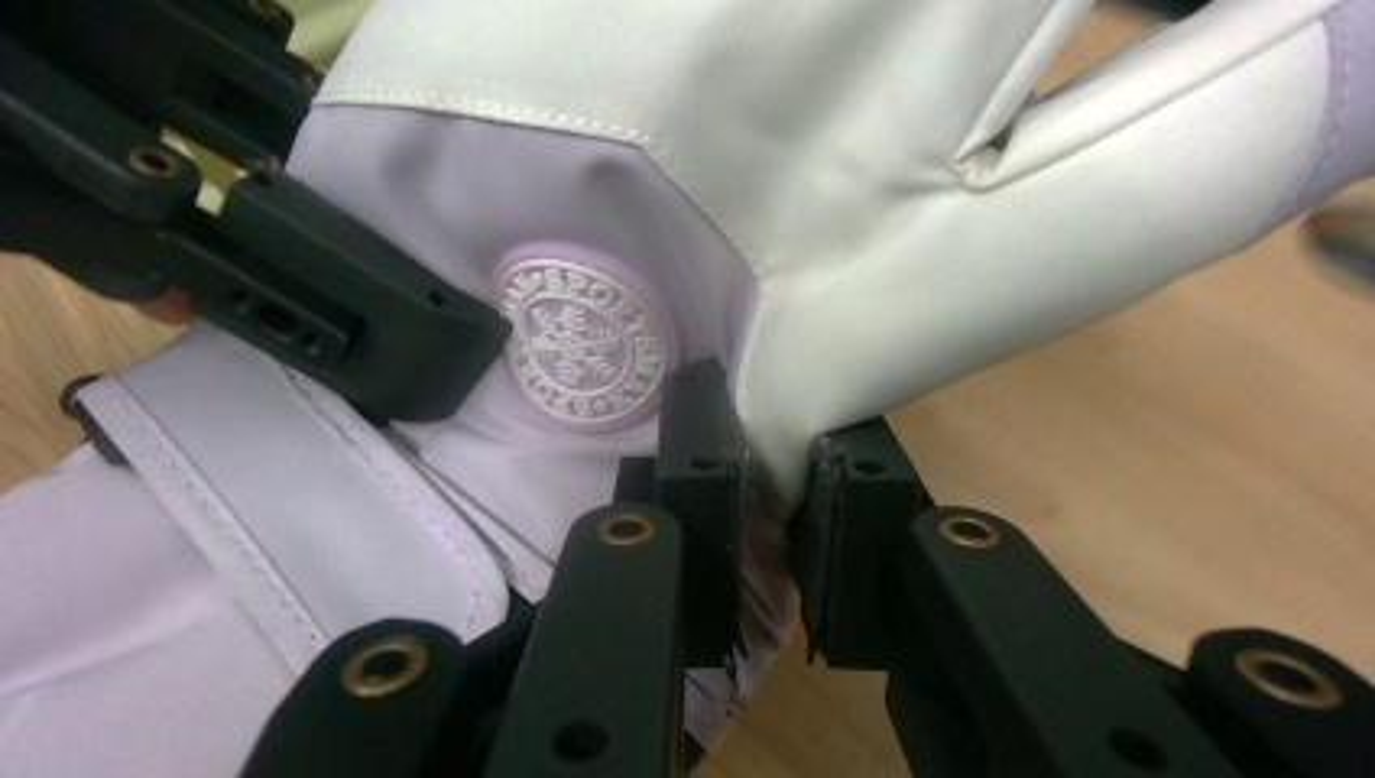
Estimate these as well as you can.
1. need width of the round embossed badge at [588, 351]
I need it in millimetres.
~21 mm
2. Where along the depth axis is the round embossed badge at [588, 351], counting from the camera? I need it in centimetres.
~9.3 cm
